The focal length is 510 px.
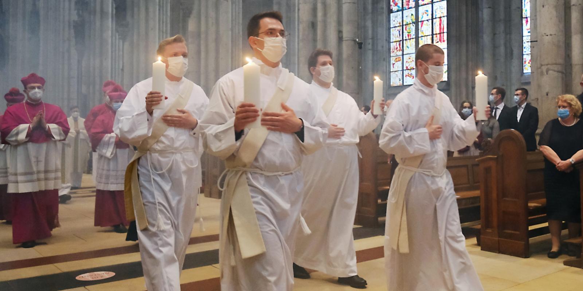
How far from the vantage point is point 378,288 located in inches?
173

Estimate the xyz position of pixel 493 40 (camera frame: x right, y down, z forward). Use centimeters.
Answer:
(728, -379, 1848)

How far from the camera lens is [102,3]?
14047 millimetres

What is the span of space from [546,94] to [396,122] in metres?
6.54

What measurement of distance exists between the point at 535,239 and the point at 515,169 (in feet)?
4.88

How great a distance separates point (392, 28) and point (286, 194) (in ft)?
70.1

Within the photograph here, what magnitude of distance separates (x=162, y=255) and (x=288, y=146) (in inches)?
48.3

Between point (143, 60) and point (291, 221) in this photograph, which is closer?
point (291, 221)

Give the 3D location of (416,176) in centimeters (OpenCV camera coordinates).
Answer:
(90, 22, 369)

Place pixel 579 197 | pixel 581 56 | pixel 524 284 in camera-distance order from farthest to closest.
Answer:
pixel 581 56
pixel 579 197
pixel 524 284

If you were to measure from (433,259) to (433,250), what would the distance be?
0.06 m

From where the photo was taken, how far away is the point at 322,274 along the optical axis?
4.98 meters

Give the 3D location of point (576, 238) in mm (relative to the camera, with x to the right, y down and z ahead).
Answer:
(3141, 1025, 5641)

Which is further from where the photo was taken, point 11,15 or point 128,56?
point 128,56

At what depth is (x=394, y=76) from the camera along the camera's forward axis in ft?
75.3

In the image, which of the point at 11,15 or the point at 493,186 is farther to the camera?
the point at 11,15

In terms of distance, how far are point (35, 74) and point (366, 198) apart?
15.6 ft

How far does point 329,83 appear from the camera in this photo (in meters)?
5.05

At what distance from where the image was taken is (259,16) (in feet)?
9.78

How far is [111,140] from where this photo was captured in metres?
7.26

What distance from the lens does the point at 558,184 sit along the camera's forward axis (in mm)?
5746

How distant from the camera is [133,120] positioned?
3.43 metres

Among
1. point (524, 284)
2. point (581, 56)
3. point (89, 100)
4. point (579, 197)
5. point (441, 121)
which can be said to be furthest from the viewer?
point (89, 100)
